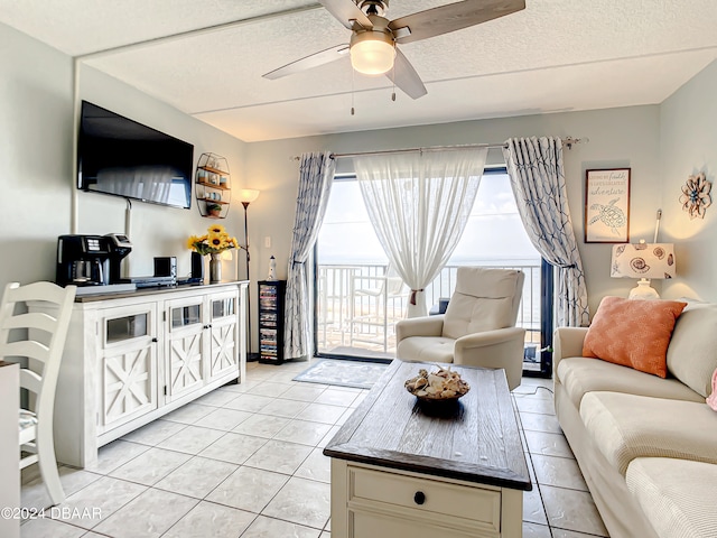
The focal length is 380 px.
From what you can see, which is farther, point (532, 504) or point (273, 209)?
point (273, 209)

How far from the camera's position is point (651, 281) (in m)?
3.28

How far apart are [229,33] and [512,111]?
2.45m

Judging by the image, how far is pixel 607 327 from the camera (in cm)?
225

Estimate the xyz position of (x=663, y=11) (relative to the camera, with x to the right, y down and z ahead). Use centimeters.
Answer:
(159, -134, 199)

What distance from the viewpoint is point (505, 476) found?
110cm

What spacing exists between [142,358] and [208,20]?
2.01 metres

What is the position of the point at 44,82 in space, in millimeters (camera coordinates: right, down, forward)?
(-1905, -1131, 2318)

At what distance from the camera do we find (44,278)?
2346mm

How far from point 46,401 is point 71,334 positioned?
45 centimetres

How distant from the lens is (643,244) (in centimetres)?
286

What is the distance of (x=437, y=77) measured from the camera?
9.16 ft

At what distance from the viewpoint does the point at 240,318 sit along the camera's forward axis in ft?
11.1

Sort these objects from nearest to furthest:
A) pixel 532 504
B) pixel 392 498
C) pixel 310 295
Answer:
pixel 392 498, pixel 532 504, pixel 310 295

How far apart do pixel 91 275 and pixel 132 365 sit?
0.61 meters

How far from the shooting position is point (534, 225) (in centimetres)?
340

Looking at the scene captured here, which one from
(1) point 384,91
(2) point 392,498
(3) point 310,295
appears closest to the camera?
(2) point 392,498

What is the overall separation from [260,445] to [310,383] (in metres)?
1.12

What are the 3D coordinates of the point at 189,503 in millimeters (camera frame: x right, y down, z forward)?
(-766, 1066, 1737)

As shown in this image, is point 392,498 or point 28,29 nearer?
point 392,498

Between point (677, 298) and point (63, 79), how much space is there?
4575 mm

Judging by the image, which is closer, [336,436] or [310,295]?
[336,436]

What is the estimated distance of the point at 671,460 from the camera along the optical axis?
1227 mm
